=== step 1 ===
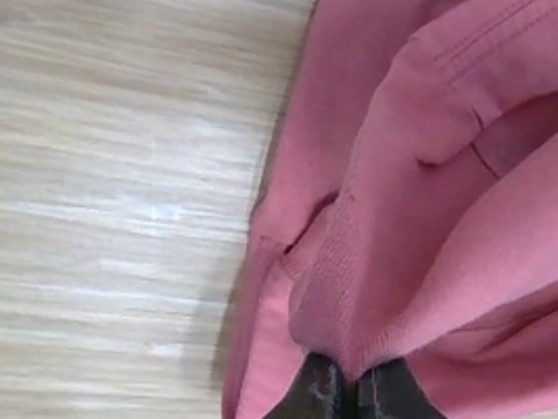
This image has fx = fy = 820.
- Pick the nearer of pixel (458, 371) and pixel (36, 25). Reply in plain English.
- Of pixel (458, 371) and pixel (36, 25), the camera is closer to pixel (36, 25).
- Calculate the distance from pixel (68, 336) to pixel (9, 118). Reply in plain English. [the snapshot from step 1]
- The segment joining pixel (68, 336) and pixel (9, 118) has a length of 7.5 cm.
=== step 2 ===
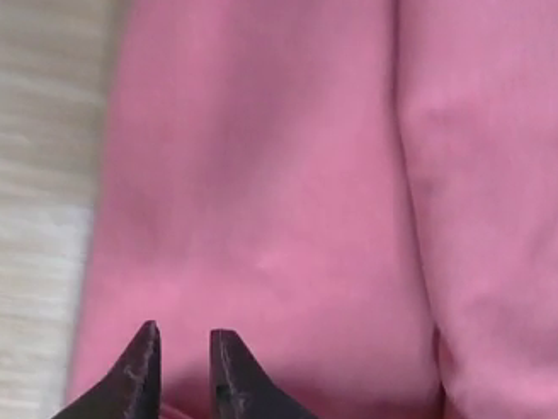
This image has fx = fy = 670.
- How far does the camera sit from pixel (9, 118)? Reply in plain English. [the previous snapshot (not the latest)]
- Looking through the camera, pixel (9, 118) is about 25.6 cm away.
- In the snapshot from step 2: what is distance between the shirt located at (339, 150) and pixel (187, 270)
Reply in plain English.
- A string stretched from the shirt located at (339, 150) to pixel (187, 270) would measure 4.8 cm.
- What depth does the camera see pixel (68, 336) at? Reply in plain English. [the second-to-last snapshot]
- The distance between the lens and pixel (68, 336) is 28.3 cm.
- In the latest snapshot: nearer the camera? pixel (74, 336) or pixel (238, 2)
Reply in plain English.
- Of pixel (238, 2) and pixel (74, 336), the one nearer the lens is pixel (238, 2).
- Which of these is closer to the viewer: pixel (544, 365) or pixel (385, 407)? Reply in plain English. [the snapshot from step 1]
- Measured from the camera, the closer of pixel (544, 365) and pixel (385, 407) is pixel (385, 407).
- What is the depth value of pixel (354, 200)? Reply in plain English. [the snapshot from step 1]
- Pixel (354, 200) is at a depth of 25.8 cm.
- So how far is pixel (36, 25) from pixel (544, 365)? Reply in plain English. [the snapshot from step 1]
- A string stretched from pixel (36, 25) to pixel (544, 365) would measure 21.5 cm.
